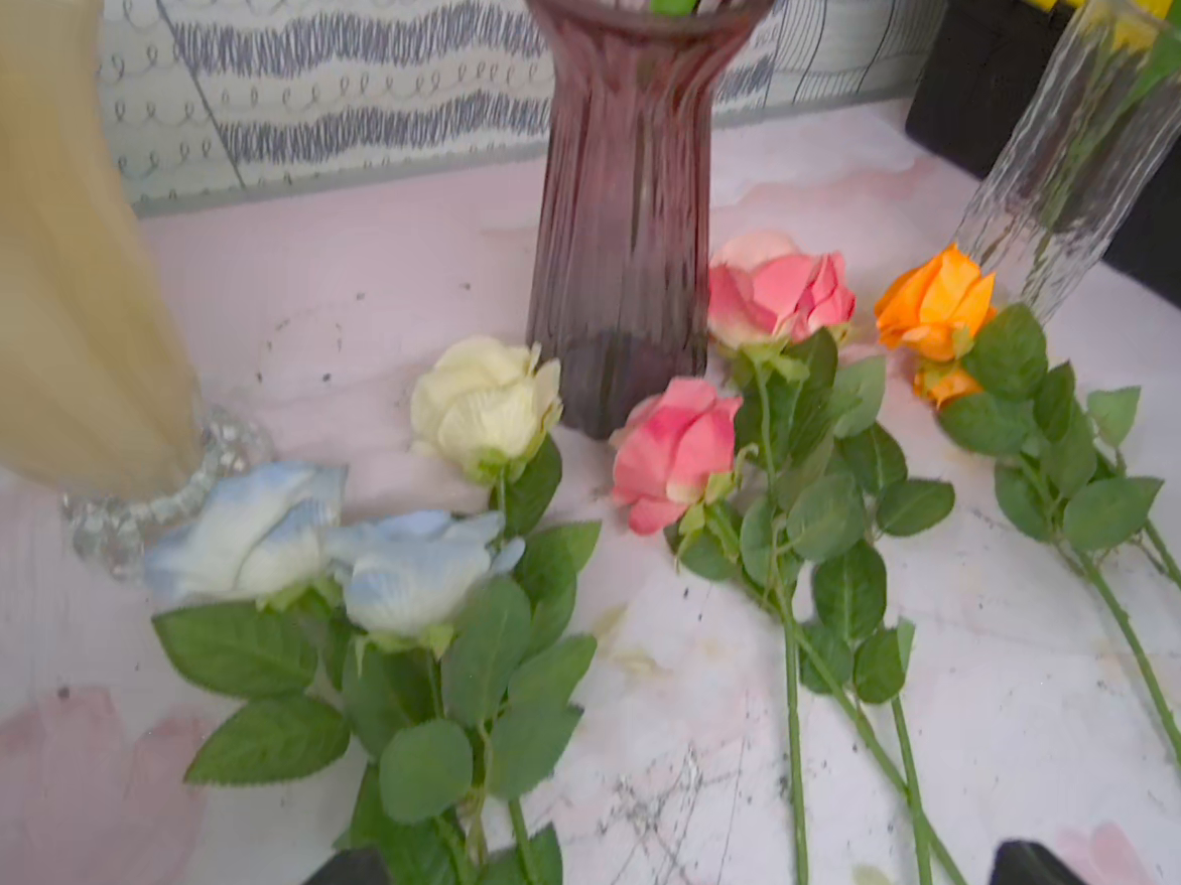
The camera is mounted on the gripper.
1. If this photo were mirrored side-to-side, on which side of centre would the orange rose @ (933,309) be: right or left?
Left.
2. If the camera pans right, will the orange rose @ (933,309) drift toward the middle of the frame?
Yes.
